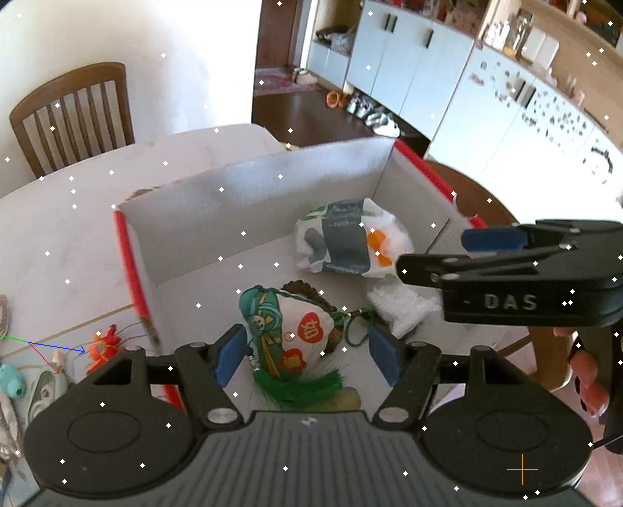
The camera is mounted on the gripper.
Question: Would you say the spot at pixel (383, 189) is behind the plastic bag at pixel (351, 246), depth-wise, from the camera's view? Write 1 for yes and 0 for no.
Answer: 1

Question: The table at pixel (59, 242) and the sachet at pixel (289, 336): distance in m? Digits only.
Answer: 0.315

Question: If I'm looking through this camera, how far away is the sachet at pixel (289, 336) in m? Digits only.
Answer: 0.202

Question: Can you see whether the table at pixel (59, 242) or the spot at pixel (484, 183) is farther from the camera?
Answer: spot at pixel (484, 183)

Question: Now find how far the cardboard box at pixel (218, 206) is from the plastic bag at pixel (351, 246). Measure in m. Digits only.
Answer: 0.122

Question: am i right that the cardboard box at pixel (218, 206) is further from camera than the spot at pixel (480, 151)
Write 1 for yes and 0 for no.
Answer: 0

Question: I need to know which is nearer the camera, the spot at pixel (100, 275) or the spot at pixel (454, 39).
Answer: spot at pixel (100, 275)

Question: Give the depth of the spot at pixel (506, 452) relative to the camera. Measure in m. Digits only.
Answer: 0.039

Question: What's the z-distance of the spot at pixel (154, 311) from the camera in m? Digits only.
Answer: 0.176

